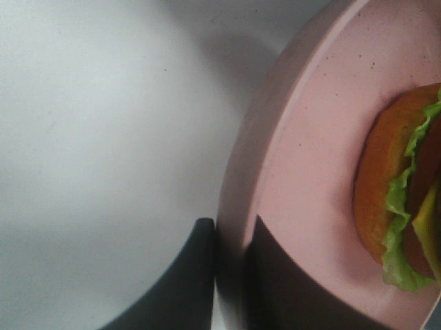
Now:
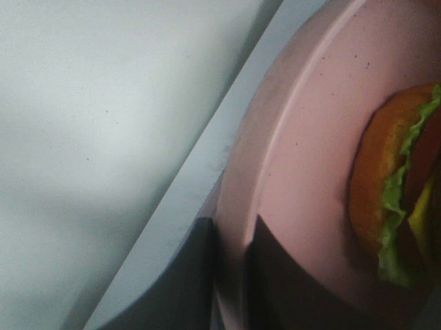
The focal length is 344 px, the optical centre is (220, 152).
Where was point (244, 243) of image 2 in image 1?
moved
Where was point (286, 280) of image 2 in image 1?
on the gripper
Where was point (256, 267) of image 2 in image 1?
on the gripper
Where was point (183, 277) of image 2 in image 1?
on the gripper
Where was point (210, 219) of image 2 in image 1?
on the gripper
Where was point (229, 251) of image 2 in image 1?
on the gripper
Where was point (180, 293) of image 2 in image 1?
on the gripper
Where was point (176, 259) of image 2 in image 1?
on the gripper
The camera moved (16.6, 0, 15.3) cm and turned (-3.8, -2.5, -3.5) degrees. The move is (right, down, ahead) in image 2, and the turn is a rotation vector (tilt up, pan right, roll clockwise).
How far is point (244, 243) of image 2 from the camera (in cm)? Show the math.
Same point in image 1: it moved, so can't triangulate
Depth ~ 9.0 cm
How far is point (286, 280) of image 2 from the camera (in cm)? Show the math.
Same point in image 1: it moves with the camera, so can't triangulate
Depth ~ 7.9 cm
